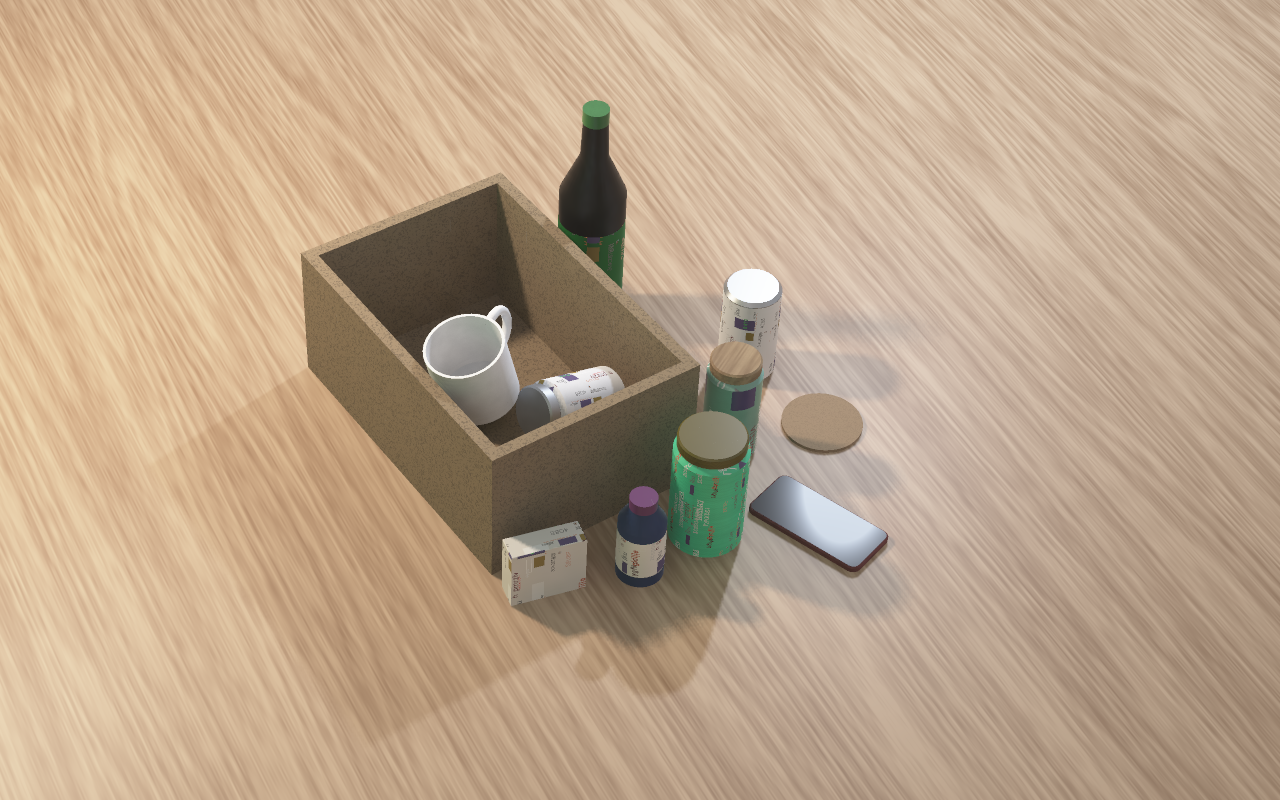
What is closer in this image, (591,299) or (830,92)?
(591,299)

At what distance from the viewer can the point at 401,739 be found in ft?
8.14

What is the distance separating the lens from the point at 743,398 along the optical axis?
2.70 metres

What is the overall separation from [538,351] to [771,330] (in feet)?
0.90

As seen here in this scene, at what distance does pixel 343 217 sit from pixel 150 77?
0.38 meters

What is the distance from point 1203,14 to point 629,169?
2.857 feet

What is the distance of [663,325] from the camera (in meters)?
2.94

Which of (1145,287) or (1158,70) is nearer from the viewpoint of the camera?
(1145,287)

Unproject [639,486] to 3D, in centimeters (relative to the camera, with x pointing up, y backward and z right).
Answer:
(-9.3, -270.9, -0.1)

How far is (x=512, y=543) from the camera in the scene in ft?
8.46

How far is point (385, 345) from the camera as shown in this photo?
2.64m

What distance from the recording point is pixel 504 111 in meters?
3.22

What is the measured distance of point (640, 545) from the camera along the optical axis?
259.5 cm

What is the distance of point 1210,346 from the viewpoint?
9.685ft

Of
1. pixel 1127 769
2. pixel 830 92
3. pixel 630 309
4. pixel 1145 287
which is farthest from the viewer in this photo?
pixel 830 92

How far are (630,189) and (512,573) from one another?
2.304ft

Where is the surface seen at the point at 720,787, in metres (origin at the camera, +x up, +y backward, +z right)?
(-0.377, -2.456, 0.078)
